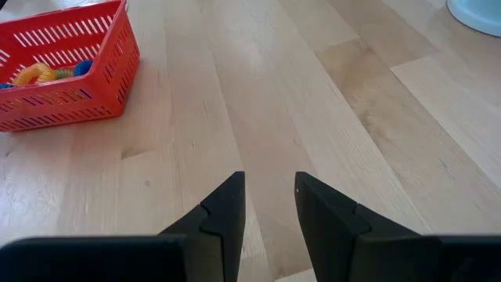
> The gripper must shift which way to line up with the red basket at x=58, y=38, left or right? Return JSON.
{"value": "left"}
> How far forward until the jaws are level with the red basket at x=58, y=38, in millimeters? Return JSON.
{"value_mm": 188}
